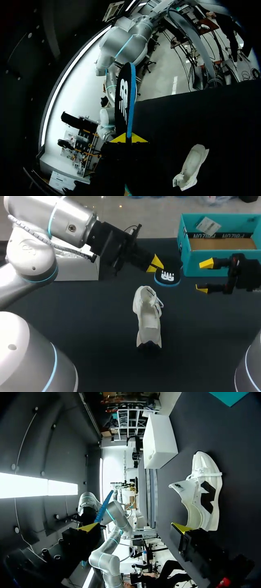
the shoe at (203, 497) camera distance: 0.22 m
viewer distance to the spot at pixel (174, 509): 0.58 m
measured depth of the spot at pixel (139, 567): 2.86 m
farther of the spot at pixel (129, 440) and the spot at pixel (209, 501): The spot at pixel (129, 440)
camera range to the spot at pixel (66, 522): 2.53 m
depth reading for the spot at pixel (126, 468): 4.24 m
depth reading for the spot at pixel (129, 571): 4.00 m
